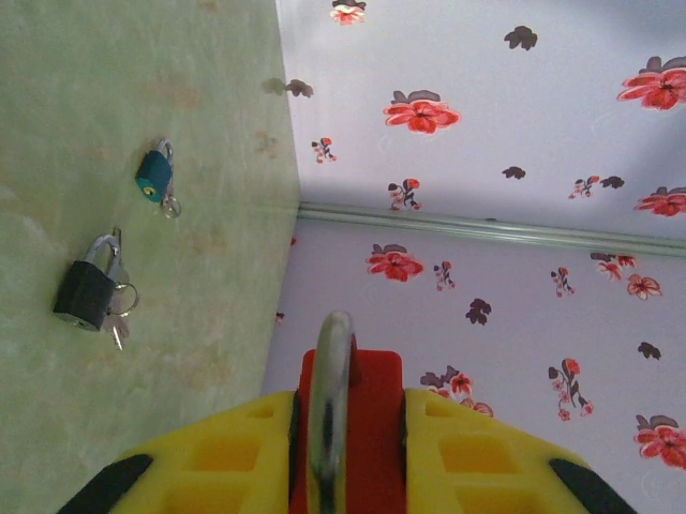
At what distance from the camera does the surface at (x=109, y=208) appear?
Looks like 24.2 centimetres.
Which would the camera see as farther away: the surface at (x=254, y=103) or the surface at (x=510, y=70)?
Looks like the surface at (x=510, y=70).
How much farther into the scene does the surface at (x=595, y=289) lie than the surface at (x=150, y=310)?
Depth difference is 55.7 centimetres.
